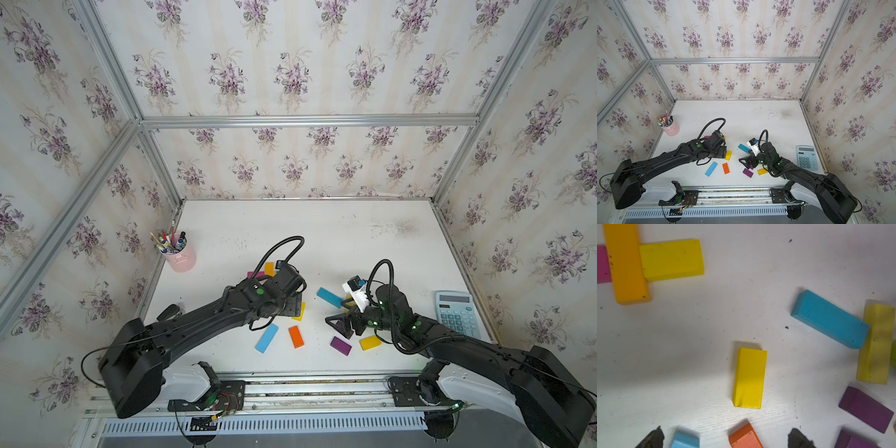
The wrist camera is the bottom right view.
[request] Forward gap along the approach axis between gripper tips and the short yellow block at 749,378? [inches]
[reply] 3.1 in
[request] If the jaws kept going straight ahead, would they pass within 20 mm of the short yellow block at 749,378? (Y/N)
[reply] N
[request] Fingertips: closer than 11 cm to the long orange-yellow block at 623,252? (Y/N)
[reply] N
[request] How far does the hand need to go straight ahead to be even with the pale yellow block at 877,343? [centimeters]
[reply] 11.3 cm
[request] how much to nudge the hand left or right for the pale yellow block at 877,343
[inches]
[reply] right 7.1 in
